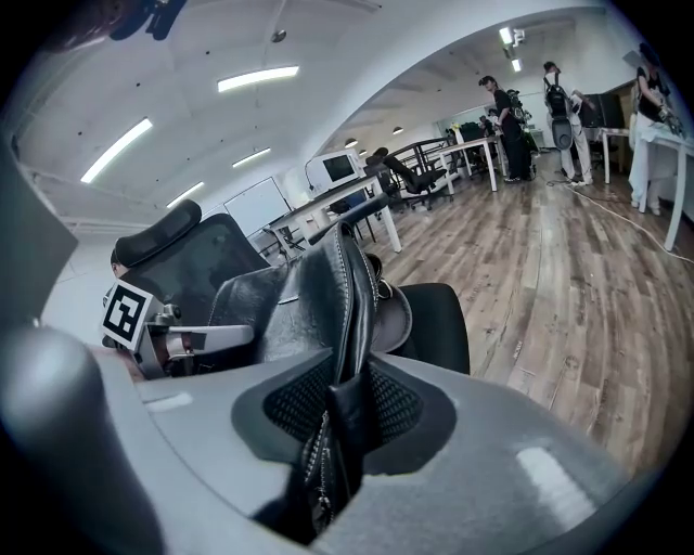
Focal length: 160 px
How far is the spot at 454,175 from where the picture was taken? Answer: 110.3 in.
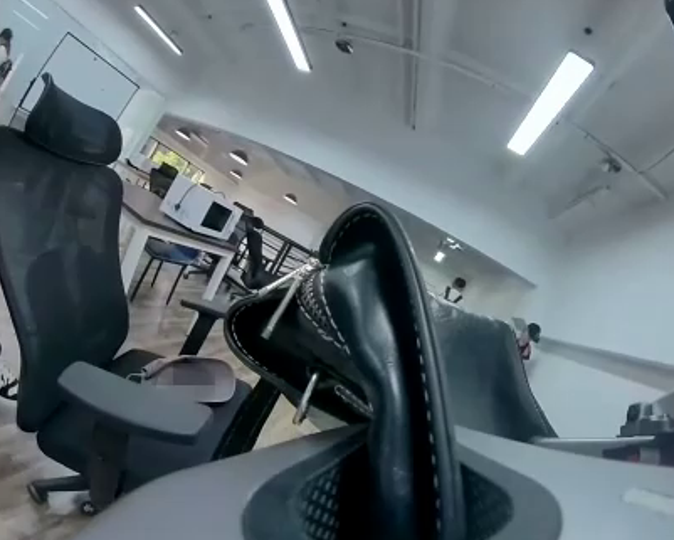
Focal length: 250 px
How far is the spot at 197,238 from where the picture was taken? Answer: 55.7 in.
